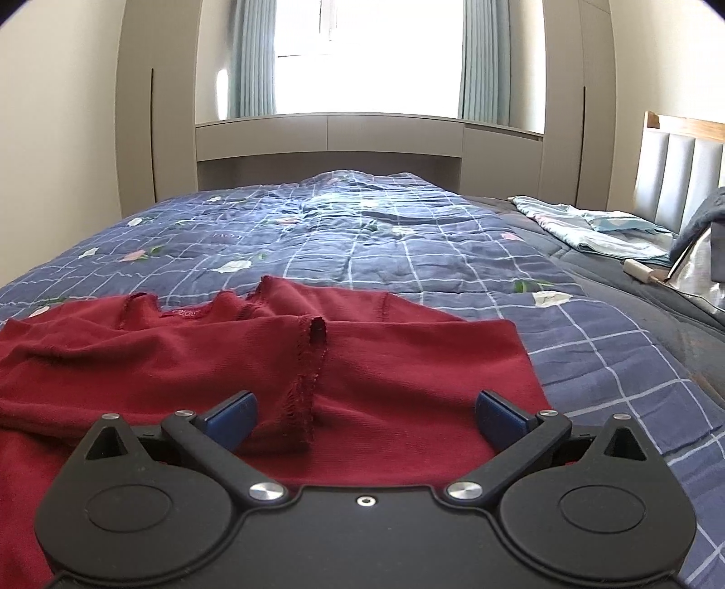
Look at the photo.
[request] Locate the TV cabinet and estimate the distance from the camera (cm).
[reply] I can't see the TV cabinet here.
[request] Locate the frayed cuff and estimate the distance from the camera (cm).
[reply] (x=317, y=329), 18.6 cm
